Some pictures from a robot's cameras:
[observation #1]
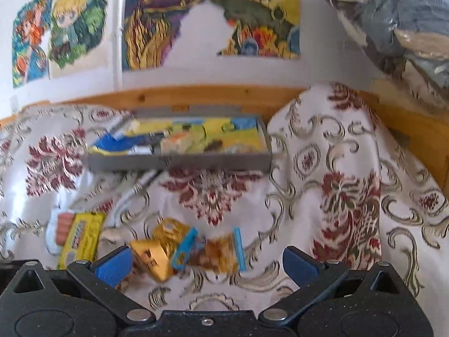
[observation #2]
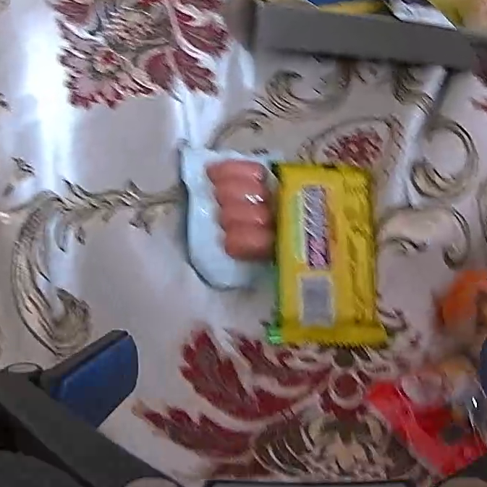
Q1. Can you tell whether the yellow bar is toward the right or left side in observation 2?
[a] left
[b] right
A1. [b] right

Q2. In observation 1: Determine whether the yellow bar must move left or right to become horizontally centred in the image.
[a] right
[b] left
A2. [a] right

